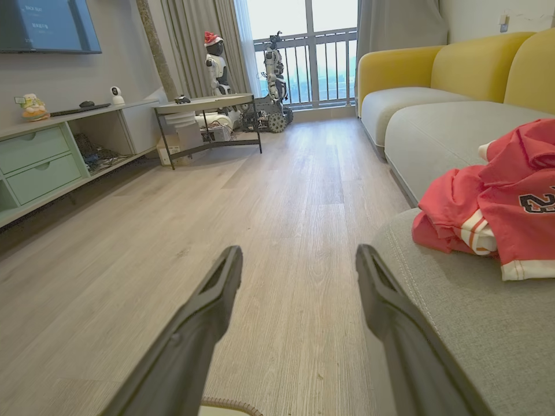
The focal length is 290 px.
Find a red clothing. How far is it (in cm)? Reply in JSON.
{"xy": [542, 208], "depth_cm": 27.7}
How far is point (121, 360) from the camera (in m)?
0.71
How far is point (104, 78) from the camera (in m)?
2.30
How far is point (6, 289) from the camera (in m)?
1.06
